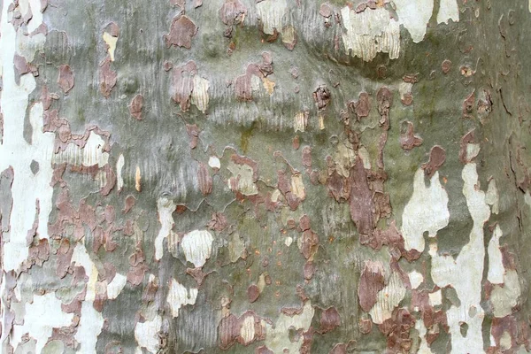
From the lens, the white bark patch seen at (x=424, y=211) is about 125 centimetres away.
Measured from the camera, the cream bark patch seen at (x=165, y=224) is 120 centimetres away.
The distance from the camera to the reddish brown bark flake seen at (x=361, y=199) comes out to 125 centimetres.
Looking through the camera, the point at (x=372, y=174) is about 126 centimetres away.
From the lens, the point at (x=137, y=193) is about 121 centimetres away.
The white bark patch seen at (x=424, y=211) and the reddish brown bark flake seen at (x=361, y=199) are 8 centimetres apart.
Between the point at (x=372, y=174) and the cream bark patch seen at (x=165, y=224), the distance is 28 centimetres.
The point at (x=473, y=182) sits 125 centimetres from the camera.
